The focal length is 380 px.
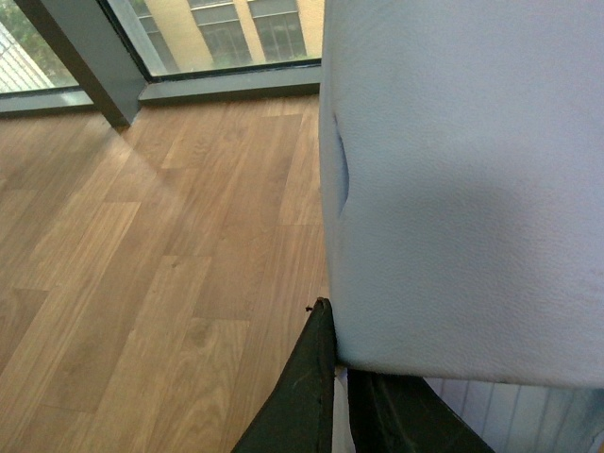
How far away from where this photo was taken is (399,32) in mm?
76

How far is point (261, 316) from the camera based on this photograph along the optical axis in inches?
24.62

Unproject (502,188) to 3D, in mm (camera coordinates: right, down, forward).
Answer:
(34, -7, 64)

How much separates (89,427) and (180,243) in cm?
34.8

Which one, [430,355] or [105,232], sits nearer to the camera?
[430,355]

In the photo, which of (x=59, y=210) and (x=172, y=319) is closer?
(x=172, y=319)

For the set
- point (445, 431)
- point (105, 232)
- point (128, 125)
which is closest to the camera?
point (445, 431)

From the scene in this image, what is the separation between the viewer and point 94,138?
1.106 metres

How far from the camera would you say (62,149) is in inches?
43.54

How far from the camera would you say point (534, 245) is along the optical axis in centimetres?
6.3

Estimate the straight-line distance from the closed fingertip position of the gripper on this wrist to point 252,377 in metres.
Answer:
0.510

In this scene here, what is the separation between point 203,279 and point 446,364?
672 millimetres

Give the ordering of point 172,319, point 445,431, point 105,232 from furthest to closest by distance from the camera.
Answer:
1. point 105,232
2. point 172,319
3. point 445,431

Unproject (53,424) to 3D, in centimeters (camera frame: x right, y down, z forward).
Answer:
(-39.6, 30.9, 59.5)

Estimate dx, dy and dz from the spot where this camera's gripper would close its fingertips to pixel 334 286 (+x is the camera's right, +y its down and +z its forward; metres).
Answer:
(-0.002, -0.009, -0.020)

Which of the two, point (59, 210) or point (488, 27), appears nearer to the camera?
point (488, 27)

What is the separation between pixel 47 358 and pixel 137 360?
7.46 inches

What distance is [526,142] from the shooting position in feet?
0.212

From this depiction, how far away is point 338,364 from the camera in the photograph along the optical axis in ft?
0.253

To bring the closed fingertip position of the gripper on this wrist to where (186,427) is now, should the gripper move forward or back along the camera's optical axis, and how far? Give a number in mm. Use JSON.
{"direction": "forward", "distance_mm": 439}

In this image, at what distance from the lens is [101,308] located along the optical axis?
0.718 m

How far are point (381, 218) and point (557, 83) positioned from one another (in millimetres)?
39

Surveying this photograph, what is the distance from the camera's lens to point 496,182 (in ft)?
0.212

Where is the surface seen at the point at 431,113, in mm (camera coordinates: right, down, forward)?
(24, -22, 70)

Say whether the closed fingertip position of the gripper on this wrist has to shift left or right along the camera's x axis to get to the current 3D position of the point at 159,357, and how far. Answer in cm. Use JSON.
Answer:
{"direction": "left", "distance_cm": 24.6}
